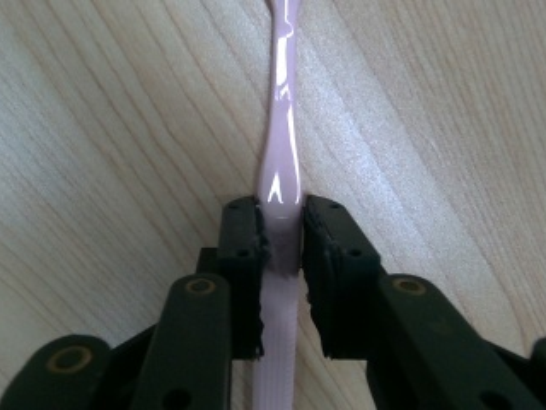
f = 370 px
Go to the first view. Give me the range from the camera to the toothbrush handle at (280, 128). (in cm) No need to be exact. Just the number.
10
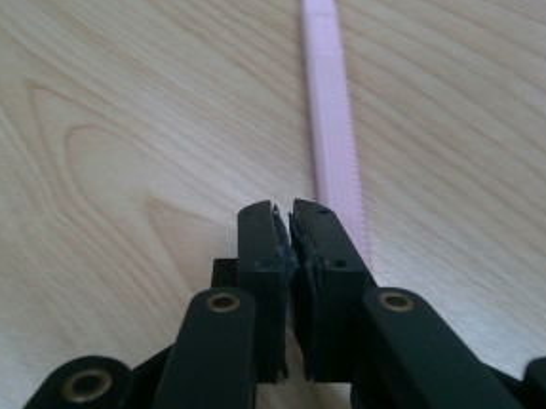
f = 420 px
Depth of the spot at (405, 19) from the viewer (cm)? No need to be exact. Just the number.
15
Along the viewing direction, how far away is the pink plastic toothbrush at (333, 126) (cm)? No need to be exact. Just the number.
13
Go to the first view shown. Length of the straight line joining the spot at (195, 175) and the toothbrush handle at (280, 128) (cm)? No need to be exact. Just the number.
3
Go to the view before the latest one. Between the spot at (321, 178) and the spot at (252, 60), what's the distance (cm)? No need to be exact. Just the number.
4
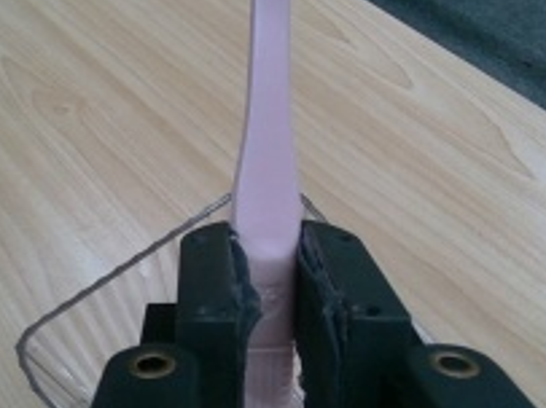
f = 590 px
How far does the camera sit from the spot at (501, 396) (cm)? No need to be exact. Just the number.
7
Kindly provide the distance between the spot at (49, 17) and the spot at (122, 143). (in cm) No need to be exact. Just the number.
12
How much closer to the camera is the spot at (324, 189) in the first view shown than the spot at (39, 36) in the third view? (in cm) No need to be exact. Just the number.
26
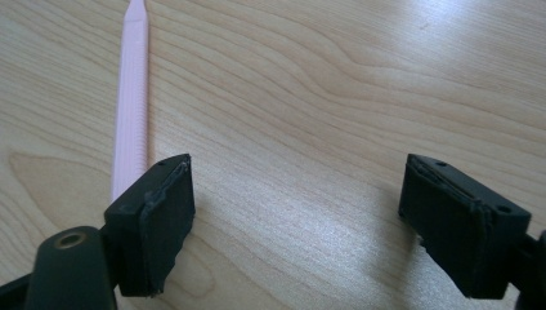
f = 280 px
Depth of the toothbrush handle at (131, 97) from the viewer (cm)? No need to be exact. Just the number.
13
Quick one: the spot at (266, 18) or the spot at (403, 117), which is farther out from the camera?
spot at (266, 18)
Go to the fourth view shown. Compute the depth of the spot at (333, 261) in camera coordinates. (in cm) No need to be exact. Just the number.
10
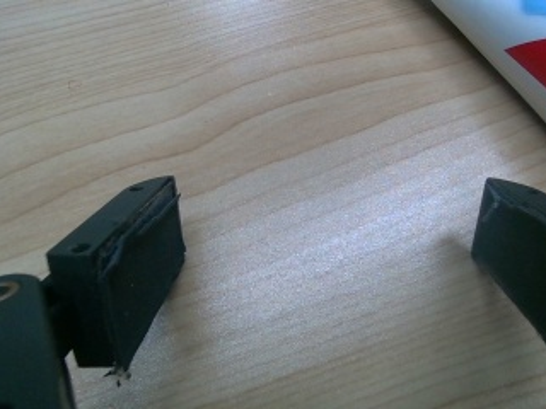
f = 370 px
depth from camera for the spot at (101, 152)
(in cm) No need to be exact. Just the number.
12
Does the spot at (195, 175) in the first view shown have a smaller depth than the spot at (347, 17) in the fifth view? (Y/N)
Y
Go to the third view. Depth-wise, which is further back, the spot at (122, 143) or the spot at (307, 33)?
spot at (307, 33)
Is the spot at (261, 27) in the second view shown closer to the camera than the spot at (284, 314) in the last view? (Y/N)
N
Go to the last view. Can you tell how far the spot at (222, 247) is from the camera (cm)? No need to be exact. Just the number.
11
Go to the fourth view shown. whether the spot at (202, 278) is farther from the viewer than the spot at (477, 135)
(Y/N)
N
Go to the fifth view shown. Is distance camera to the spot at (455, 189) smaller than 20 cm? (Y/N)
Y
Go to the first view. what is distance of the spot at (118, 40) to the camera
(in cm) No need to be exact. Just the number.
10
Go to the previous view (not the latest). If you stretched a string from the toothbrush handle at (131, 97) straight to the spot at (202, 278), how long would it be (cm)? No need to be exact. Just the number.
9
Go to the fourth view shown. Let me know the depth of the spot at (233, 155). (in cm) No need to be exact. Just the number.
12
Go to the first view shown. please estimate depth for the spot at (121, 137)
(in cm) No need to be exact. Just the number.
10
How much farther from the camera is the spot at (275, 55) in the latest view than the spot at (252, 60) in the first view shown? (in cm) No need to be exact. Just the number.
3
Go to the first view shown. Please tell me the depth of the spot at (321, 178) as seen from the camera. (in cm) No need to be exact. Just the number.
11
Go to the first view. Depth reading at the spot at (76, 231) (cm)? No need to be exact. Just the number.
11
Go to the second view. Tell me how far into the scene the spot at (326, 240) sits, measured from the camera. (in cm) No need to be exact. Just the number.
8
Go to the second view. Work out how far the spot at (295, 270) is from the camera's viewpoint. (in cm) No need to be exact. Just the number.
9
